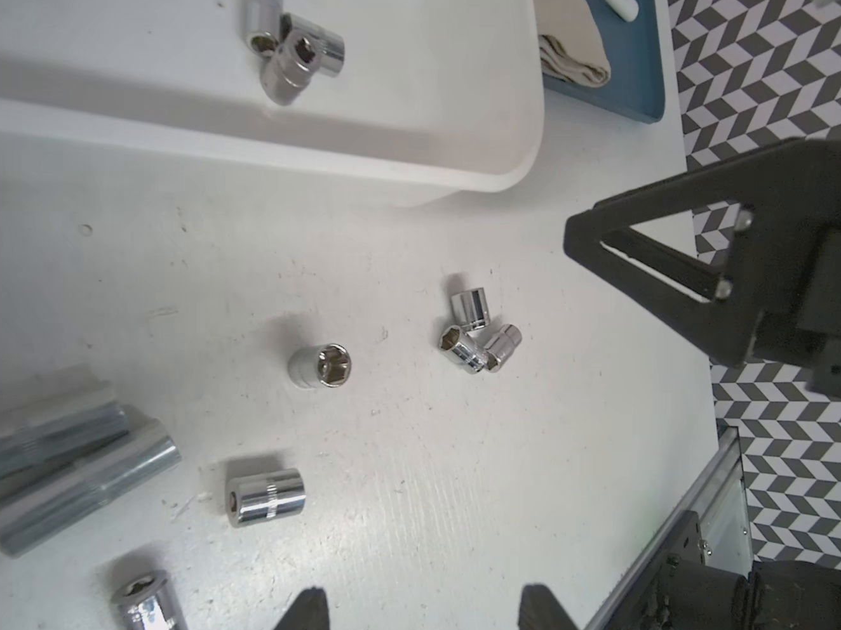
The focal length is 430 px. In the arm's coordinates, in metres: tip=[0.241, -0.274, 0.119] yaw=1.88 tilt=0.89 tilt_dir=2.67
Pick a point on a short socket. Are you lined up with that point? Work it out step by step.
Short socket: at (265, 498)
Spot straight below the gripper: (247, 513)
Offset right in the picture ≈ 0.007 m
Offset up in the picture ≈ 0.004 m
Picture right, in the arm's axes = (cos(yaw), sin(yaw)) = (cos(1.88), sin(1.88)) = (-0.304, 0.953)
Picture up, in the arm's axes = (-sin(yaw), cos(yaw)) = (-0.953, -0.304)
Move = offset right × picture right + offset up × picture up = 0.007 × (-0.304, 0.953) + 0.004 × (-0.953, -0.304) = (-0.006, 0.005) m
Goal = tip + move = (0.241, -0.274) + (-0.006, 0.005) = (0.235, -0.269) m
Length of the move = √((-0.006)² + 0.005²) = 0.008 m
Lined up (within 0.02 m)? 0.008 < 0.02, so yes
